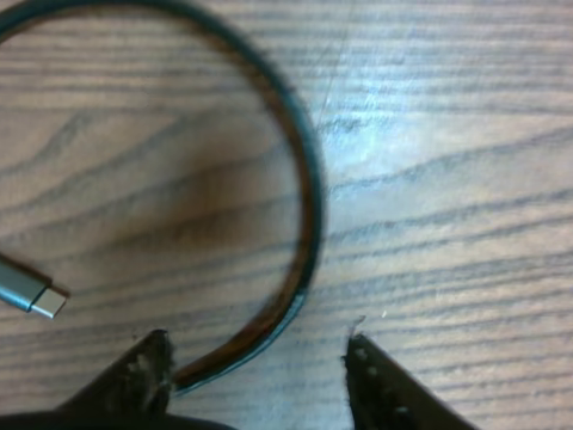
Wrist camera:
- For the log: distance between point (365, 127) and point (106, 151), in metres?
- About 0.08m
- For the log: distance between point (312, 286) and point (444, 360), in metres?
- About 0.05m
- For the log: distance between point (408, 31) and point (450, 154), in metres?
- About 0.04m
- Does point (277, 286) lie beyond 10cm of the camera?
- Yep
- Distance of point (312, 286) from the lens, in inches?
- About 5in
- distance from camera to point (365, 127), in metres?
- About 0.12m
